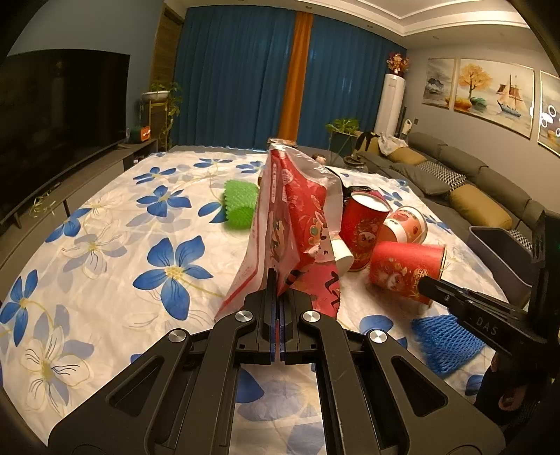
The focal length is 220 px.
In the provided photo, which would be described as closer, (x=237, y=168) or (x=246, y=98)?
(x=237, y=168)

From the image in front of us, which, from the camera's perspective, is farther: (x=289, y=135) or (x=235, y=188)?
(x=289, y=135)

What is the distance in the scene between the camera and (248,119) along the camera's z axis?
9.250 feet

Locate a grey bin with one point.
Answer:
[504, 256]

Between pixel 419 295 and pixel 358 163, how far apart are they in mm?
880

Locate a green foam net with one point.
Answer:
(240, 203)

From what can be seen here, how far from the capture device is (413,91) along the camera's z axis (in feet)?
7.519

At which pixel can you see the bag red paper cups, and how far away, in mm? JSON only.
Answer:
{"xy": [406, 266], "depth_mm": 185}

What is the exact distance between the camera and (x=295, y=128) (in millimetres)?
2902

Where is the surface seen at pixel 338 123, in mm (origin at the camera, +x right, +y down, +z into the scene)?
(431, -695, 1339)

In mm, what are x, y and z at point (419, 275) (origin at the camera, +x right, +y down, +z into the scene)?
(140, 52, 172)

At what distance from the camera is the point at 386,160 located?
224.4 centimetres

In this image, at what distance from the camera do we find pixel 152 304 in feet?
0.533

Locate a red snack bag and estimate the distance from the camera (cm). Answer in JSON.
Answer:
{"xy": [294, 217], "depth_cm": 9.5}

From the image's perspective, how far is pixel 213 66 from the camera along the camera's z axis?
2337mm

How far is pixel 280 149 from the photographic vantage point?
0.378 ft

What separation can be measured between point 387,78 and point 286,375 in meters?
3.598

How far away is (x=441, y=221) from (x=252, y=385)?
21.49 inches

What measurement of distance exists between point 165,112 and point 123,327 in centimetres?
224.2

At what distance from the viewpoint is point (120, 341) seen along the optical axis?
0.121m

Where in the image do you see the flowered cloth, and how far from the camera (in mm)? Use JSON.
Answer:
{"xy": [116, 252], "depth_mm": 203}
